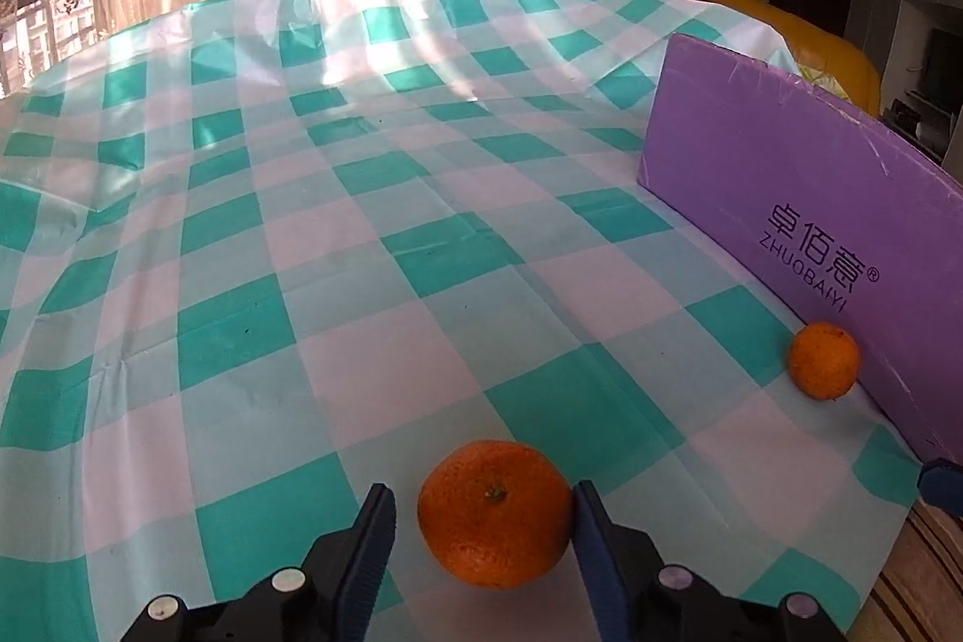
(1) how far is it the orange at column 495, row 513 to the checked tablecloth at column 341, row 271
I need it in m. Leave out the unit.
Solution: 0.151
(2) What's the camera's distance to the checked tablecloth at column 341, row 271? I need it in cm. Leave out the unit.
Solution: 20.3
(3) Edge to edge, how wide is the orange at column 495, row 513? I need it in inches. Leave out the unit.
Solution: 1.5
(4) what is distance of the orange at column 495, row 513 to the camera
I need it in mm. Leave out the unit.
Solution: 101
